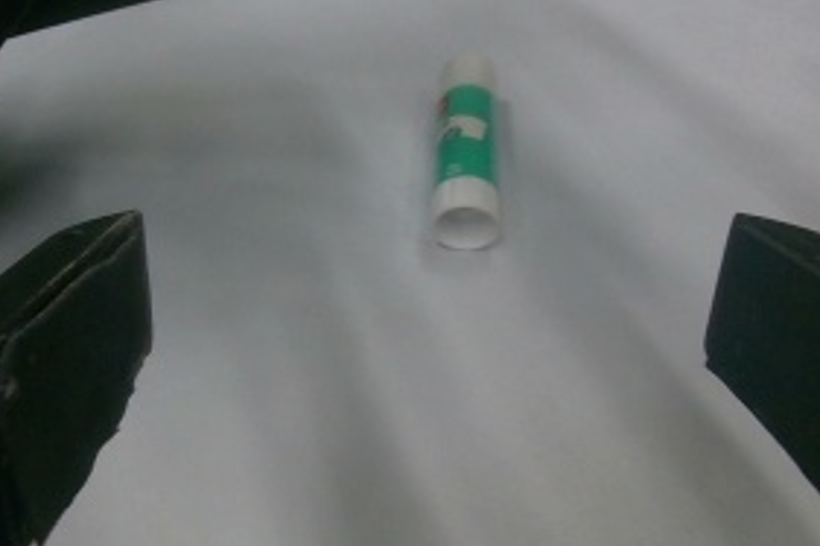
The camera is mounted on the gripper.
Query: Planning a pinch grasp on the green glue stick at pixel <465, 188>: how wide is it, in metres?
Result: 0.021 metres
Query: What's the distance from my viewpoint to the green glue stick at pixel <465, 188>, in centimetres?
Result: 22.5 centimetres
